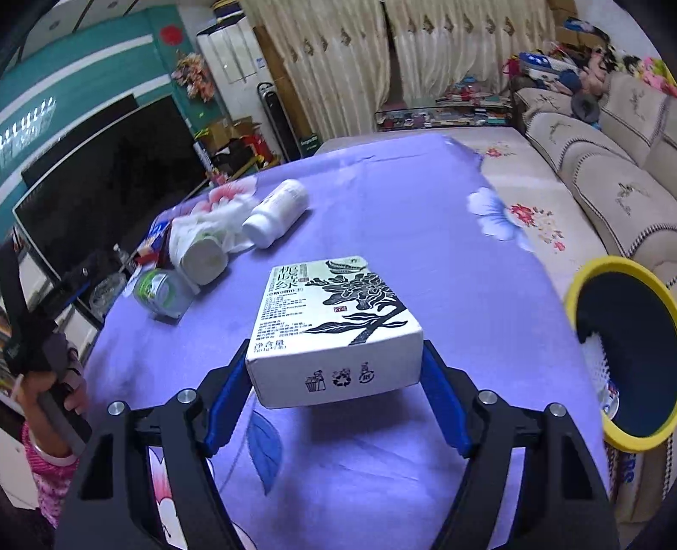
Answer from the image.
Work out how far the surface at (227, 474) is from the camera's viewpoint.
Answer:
~13.1 cm
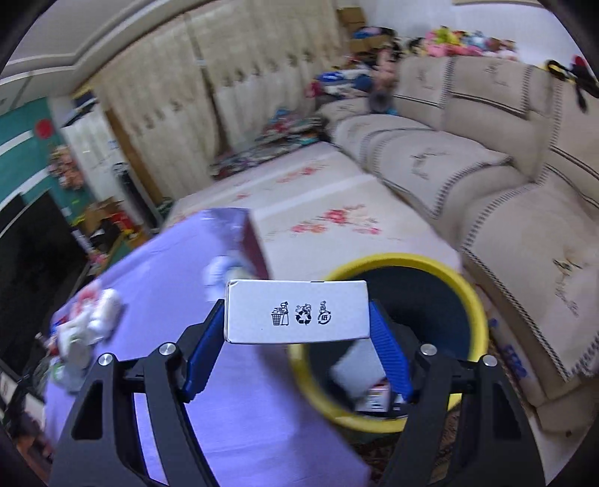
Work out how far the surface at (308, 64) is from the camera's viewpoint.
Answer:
~198.9 cm
